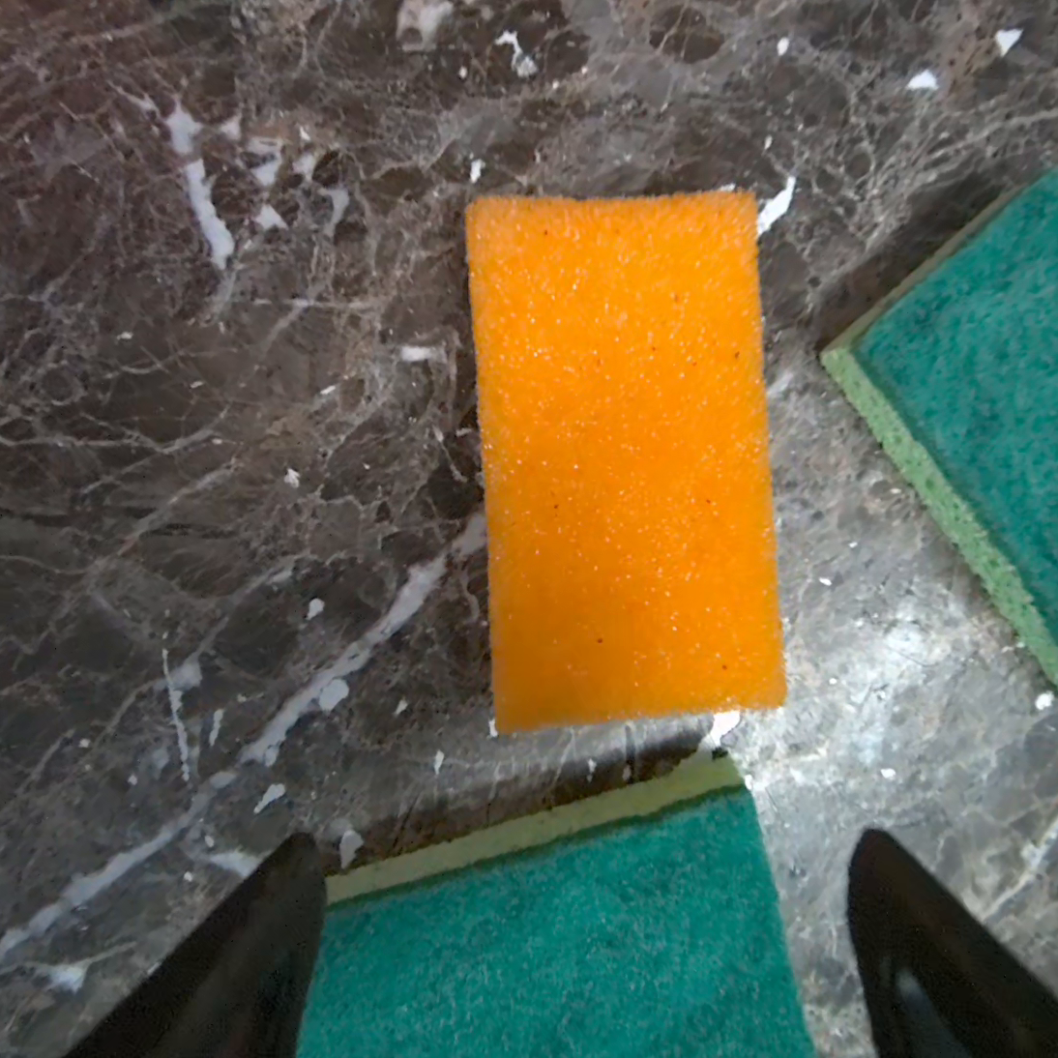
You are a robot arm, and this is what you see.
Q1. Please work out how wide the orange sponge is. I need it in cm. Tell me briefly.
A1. About 6.8 centimetres, judging by the image.

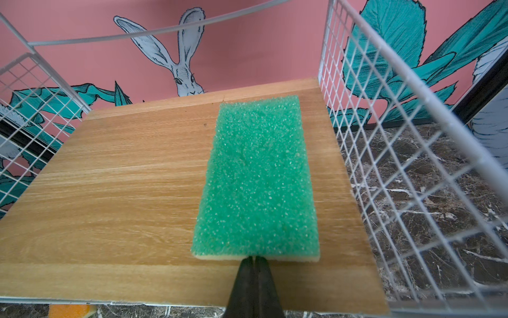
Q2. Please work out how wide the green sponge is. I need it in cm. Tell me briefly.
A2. About 6.6 centimetres, judging by the image.

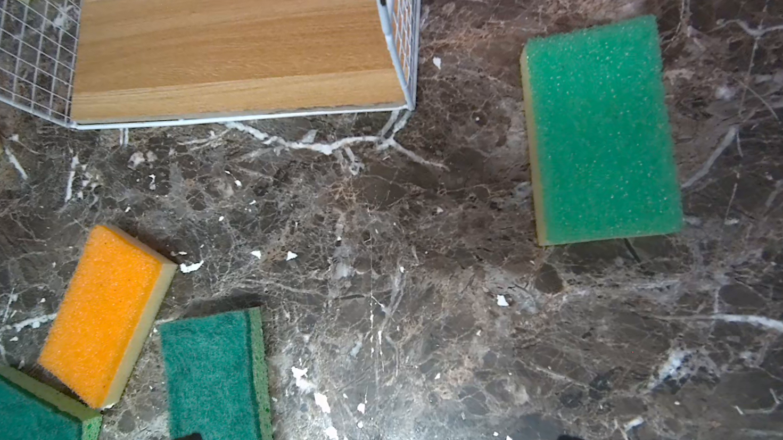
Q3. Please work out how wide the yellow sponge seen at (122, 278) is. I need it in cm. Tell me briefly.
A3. About 7.3 centimetres, judging by the image.

